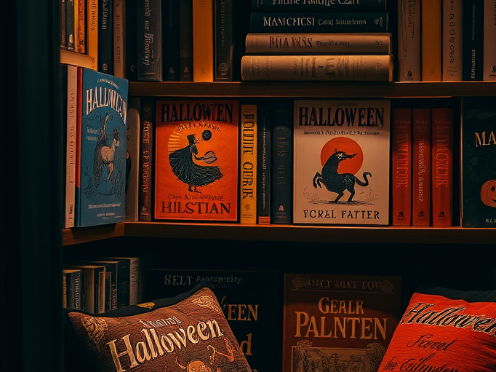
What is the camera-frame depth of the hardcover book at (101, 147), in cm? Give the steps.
Opposite edges: (102, 73), (97, 225)
Physical size across the view ≈ 33.2 cm
Apparent size = √((102 - 97)² + (225 - 73)²) = 152 px
Focal length ≈ 730 px
Depth = focal length × physical size / apparent size = 730 × 33.2 / 152 = 159.4 cm
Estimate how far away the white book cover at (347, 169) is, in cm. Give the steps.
Opposite edges: (342, 99), (342, 224)
Physical size across the view ≈ 30.2 cm
Apparent size = 224 - 99 = 125 px
Depth = focal length × physical size / apparent size = 730 × 30.2 / 125 = 176.4 cm
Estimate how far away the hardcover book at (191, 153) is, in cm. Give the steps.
Opposite edges: (196, 99), (196, 221)
Physical size across the view ≈ 30.0 cm
Apparent size = 221 - 99 = 122 px
Depth = focal length × physical size / apparent size = 730 × 30.0 / 122 = 179.5 cm
